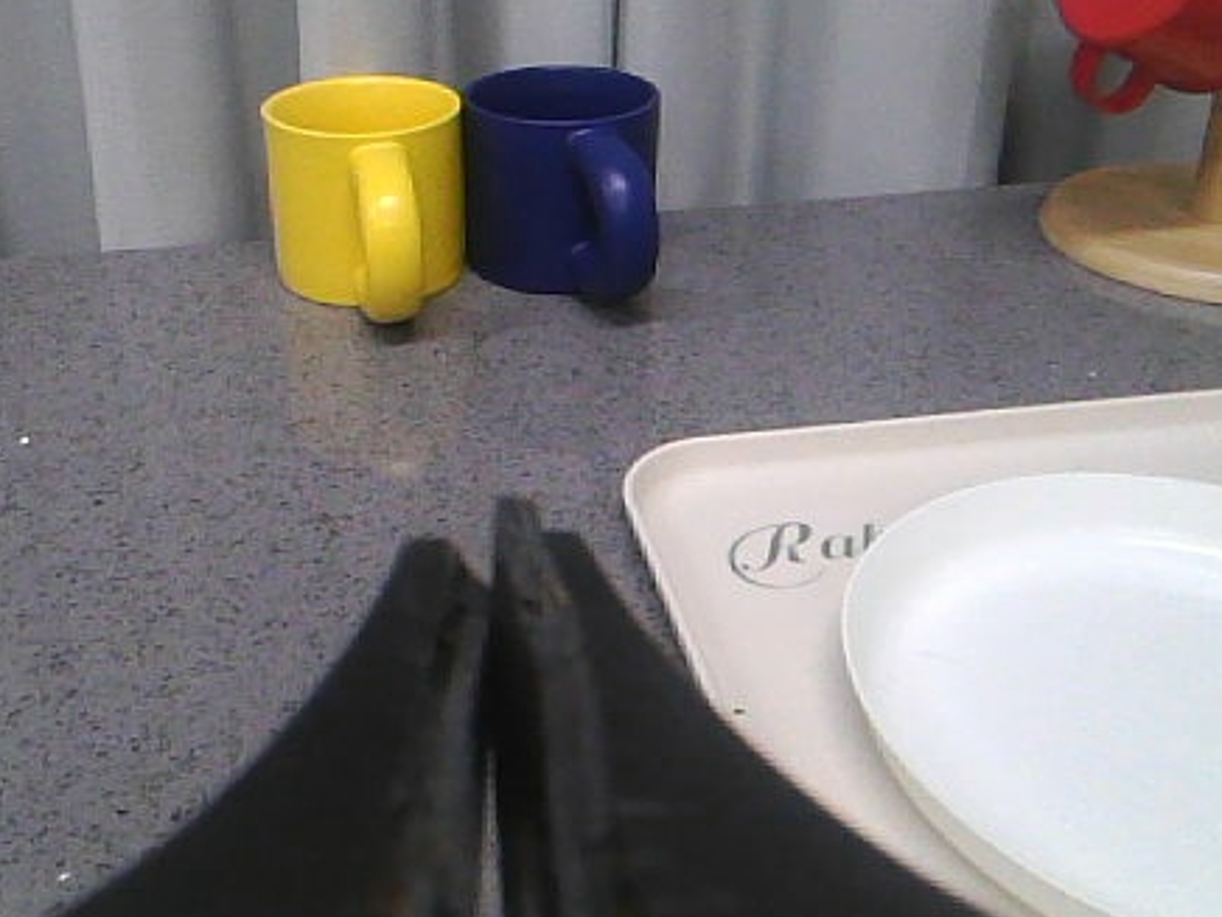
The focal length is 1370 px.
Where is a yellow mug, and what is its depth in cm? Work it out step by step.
Location: (365, 166)
Edge pixels: (271, 203), (461, 195)
Span in the image = √((461 − 271)² + (203 − 195)²) = 190 px
Actual span ≈ 8.4 cm
Depth = focal length × actual span / span in the image = 1370 × 8.4 / 190 = 60.6 cm
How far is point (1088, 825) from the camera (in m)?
0.330
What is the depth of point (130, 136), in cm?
65.3
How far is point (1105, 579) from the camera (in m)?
0.412
